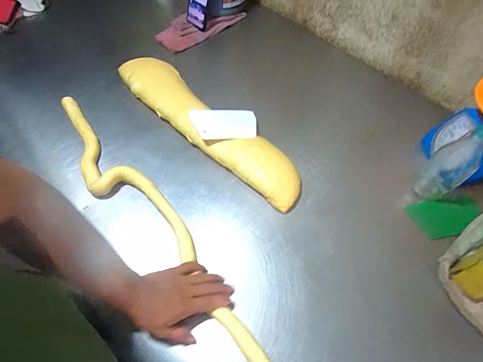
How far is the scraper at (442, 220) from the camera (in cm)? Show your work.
Opposite edges: (412, 220), (480, 211)
True span ≈ 13.1 cm
Span in pixels = √((480 - 412)² + (220 - 211)²) = 69 px
Focal length ≈ 310 px
Depth = focal length × true span / span in pixels = 310 × 13.1 / 69 = 58.9 cm
